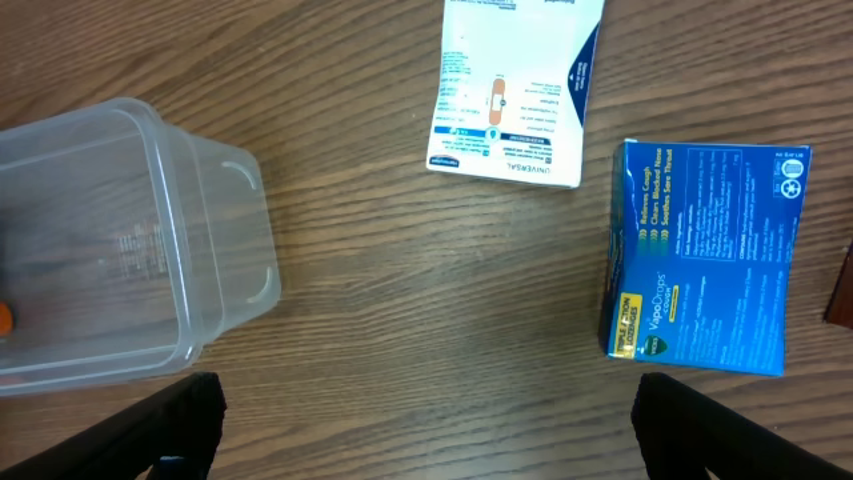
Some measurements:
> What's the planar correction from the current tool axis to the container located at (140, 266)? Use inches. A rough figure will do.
8 to the left, 3 down
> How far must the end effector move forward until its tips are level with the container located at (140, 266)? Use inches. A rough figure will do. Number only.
8
